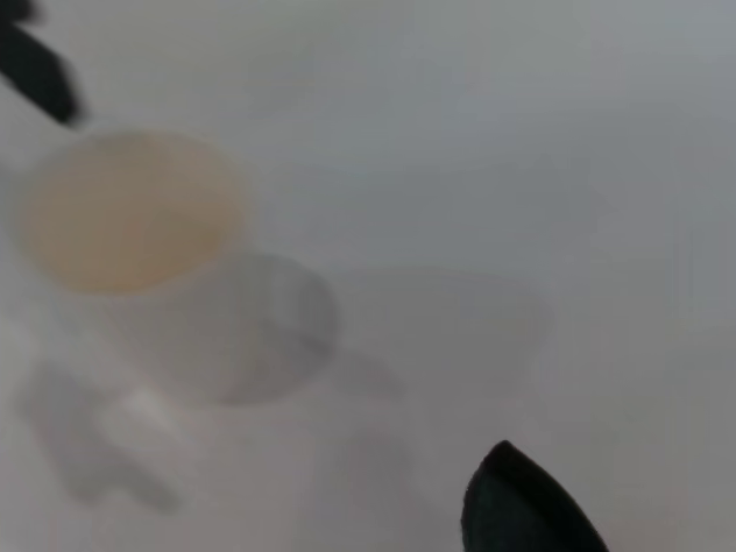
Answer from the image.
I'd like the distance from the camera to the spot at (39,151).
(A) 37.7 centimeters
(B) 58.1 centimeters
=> (A)
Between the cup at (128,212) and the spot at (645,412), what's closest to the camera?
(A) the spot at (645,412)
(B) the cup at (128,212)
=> (A)
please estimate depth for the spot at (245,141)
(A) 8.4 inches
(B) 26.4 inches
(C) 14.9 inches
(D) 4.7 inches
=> (C)
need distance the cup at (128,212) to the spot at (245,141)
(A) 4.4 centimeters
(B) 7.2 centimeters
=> (B)
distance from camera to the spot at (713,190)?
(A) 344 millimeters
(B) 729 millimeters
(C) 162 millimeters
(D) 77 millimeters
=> (A)
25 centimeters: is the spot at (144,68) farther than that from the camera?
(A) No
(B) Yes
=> (B)
